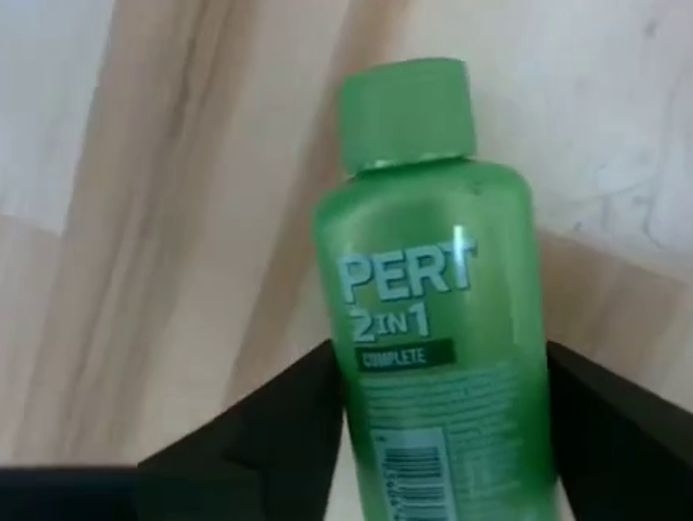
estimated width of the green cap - 0.020 metres
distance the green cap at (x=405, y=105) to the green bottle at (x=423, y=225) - 0.018 metres
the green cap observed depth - 0.075 metres
